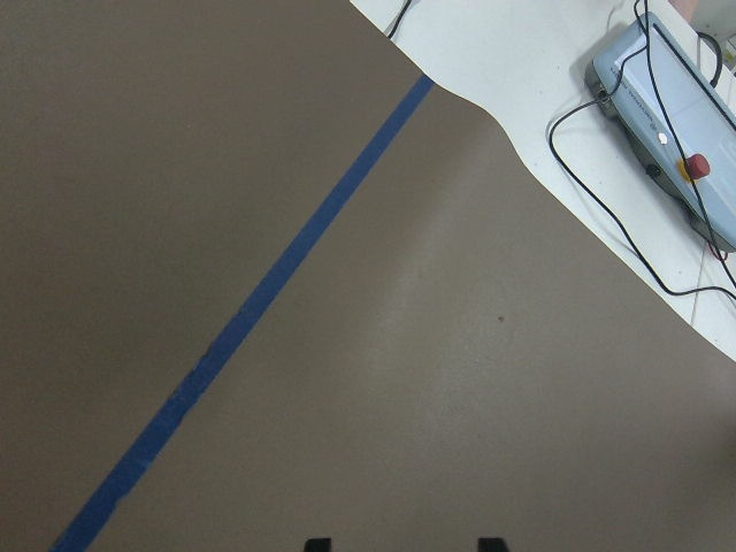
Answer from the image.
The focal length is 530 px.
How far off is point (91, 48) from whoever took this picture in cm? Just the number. 24.8
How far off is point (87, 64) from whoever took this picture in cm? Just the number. 24.5
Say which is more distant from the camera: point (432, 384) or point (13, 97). point (432, 384)
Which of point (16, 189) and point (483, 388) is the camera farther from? point (483, 388)
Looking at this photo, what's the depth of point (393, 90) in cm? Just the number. 33.6
